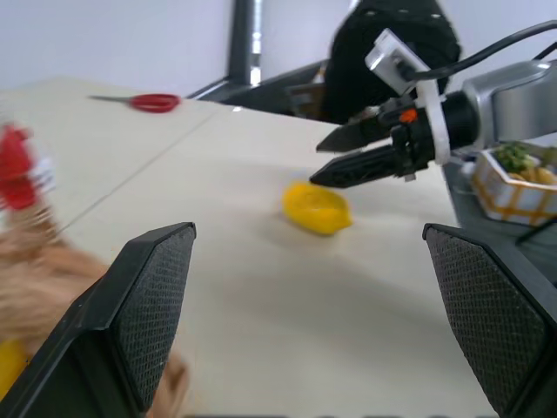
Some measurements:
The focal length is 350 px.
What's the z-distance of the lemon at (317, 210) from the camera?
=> It's roughly 339 mm from the lens.
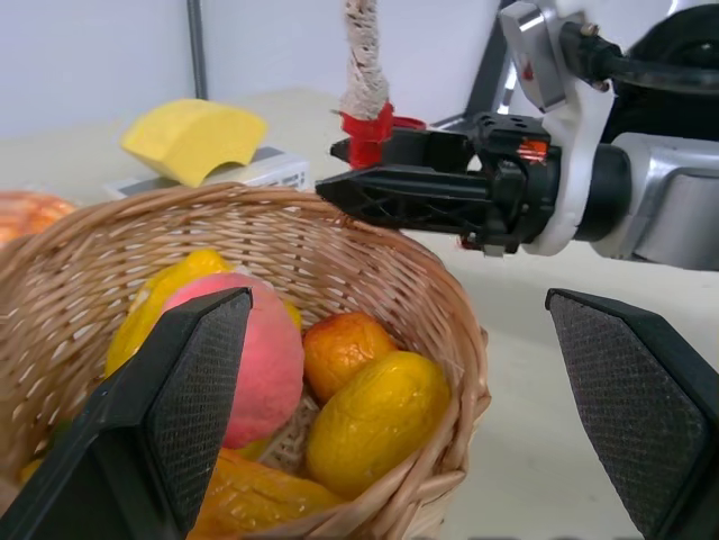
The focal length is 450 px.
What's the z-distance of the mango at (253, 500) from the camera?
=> It's roughly 149 mm from the lens.
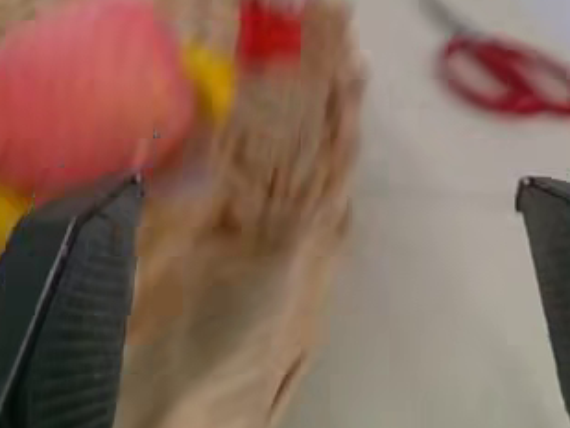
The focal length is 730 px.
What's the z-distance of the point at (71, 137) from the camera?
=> It's roughly 196 mm from the lens.
